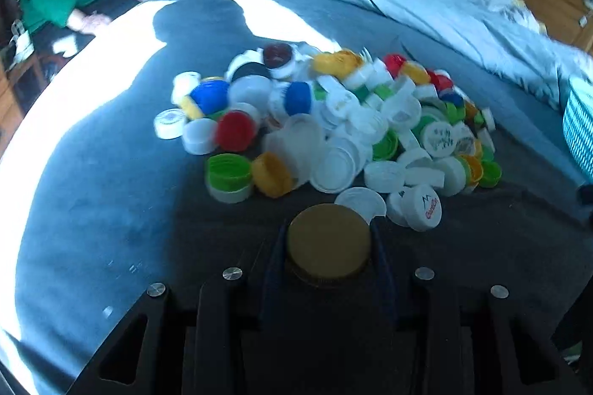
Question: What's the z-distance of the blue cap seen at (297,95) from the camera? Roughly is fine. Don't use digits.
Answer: nineteen centimetres

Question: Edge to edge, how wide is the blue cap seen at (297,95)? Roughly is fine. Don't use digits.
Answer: two centimetres

